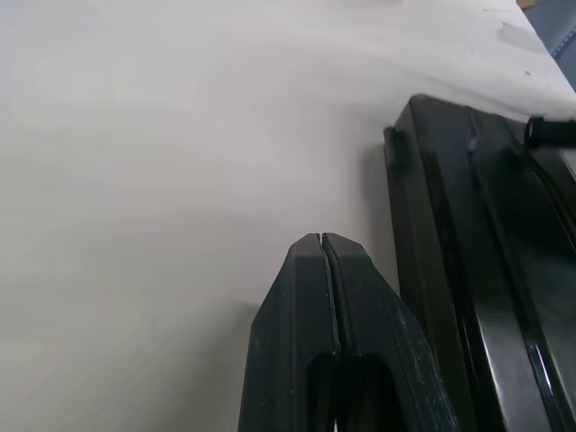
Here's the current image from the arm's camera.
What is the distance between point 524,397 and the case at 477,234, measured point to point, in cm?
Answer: 5.0 cm
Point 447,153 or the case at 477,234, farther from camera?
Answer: Point 447,153
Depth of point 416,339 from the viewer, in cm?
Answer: 6.1 cm
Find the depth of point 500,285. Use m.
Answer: 0.106 m
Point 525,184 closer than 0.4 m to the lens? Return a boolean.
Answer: True
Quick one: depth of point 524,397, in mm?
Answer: 86 mm
